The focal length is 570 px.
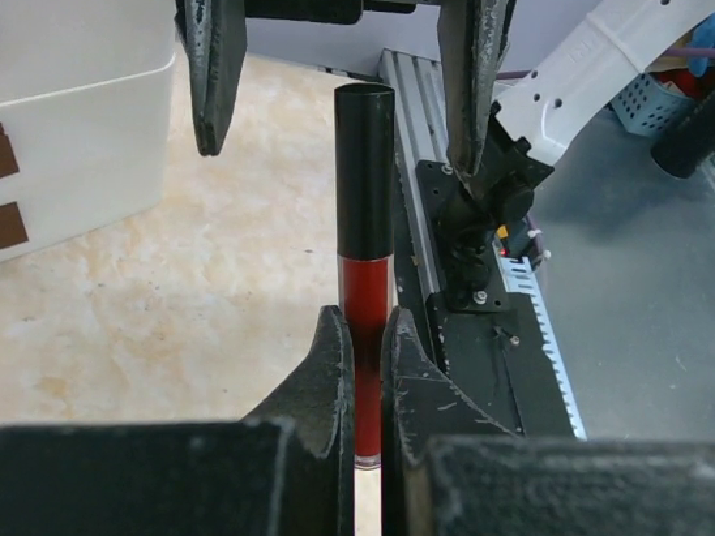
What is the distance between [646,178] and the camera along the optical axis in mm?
794

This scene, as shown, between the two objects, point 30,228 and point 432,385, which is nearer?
point 432,385

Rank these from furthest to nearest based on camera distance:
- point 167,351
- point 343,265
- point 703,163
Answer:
1. point 703,163
2. point 167,351
3. point 343,265

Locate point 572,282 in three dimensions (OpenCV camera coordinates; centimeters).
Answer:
(23.9, 1.6, 62.1)

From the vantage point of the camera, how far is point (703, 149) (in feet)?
2.558

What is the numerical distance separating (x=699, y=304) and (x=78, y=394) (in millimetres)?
668

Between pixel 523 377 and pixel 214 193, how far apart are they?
34.1 cm

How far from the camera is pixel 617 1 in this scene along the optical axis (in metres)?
0.419

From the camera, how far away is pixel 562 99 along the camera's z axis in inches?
17.67

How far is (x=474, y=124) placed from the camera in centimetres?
13.1

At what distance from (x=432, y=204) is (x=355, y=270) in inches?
19.42

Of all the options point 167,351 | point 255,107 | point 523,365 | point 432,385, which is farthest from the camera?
point 255,107

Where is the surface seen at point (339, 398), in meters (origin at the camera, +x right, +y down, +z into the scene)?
(-0.003, 0.020, 0.089)

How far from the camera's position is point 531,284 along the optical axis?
0.600 m

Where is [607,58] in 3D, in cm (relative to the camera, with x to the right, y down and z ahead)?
(19.4, -16.3, 42.6)

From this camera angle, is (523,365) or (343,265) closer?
(343,265)

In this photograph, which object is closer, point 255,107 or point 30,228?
point 30,228

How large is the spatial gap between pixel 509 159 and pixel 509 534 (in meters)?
0.475

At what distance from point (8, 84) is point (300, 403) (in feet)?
1.106

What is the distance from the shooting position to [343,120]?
4.70 inches

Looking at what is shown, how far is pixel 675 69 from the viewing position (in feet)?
2.551

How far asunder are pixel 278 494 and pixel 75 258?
0.485 meters

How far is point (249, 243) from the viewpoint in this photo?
52.5cm
